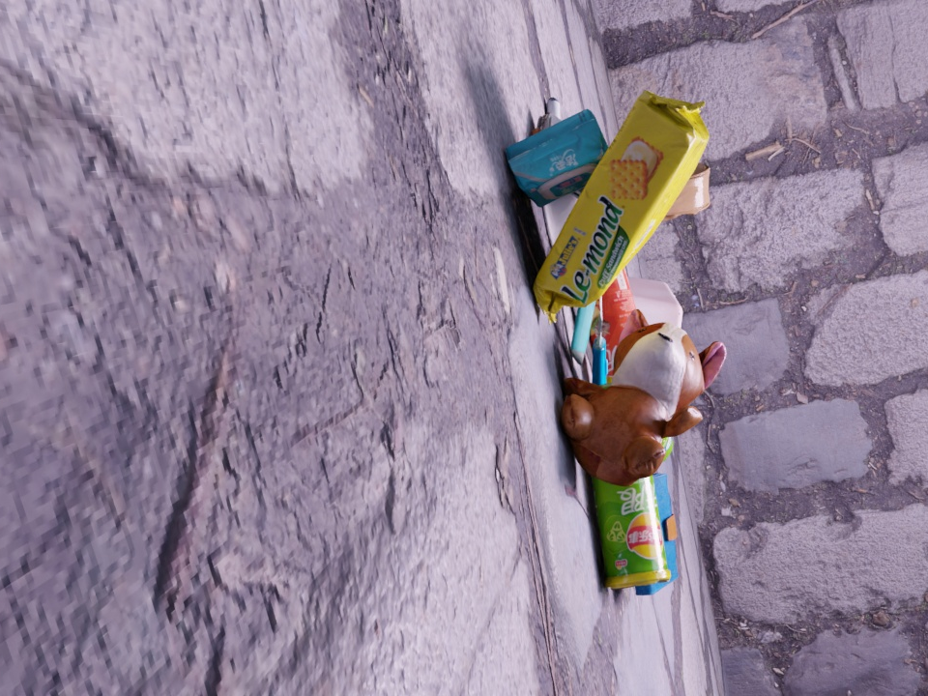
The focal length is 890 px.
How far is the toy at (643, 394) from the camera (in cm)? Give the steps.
Opposite edges: (573, 453), (723, 343)
Actual size ≈ 19.0 cm
Size in the image = √((723 - 573)² + (453 - 343)²) = 186 px
Depth = focal length · actual size / size in the image = 890 · 19.0 / 186 = 90.9 cm
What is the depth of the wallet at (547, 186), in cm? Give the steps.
Opposite edges: (549, 111), (554, 199)
Actual size ≈ 10.2 cm
Size in the image = √((554 - 549)² + (199 - 111)²) = 88 px
Depth = focal length · actual size / size in the image = 890 · 10.2 / 88 = 103.2 cm
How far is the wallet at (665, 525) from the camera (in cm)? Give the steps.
Opposite edges: (666, 474), (646, 595)
Actual size ≈ 14.6 cm
Size in the image = √((666 - 646)² + (595 - 474)²) = 123 px
Depth = focal length · actual size / size in the image = 890 · 14.6 / 123 = 105.6 cm
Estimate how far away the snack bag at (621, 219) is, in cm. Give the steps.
Opposite edges: (686, 101), (553, 319)
Actual size ≈ 25.2 cm
Size in the image = √((686 - 553)² + (319 - 101)²) = 255 px
Depth = focal length · actual size / size in the image = 890 · 25.2 / 255 = 88.0 cm
